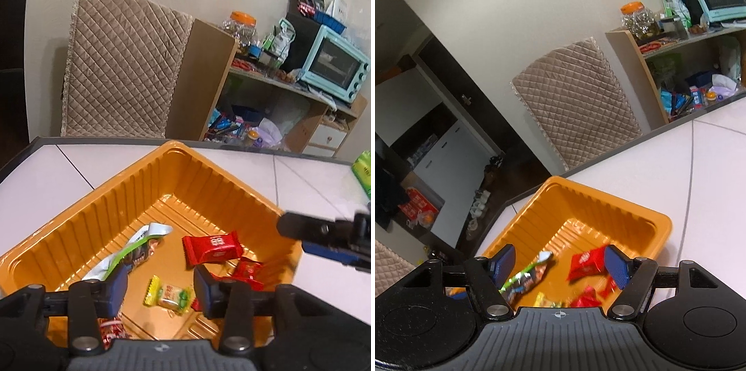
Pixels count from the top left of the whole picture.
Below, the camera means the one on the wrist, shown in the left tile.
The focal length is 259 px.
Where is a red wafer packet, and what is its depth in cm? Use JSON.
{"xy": [211, 247], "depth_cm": 28.7}
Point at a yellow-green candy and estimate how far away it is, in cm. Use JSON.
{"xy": [168, 296], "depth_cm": 25.1}
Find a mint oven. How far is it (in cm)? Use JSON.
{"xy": [337, 64], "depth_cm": 90.5}
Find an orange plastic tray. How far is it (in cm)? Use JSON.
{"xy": [85, 227], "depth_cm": 24.8}
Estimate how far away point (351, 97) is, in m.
1.016
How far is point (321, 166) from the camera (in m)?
0.567
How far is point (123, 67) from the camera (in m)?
0.850
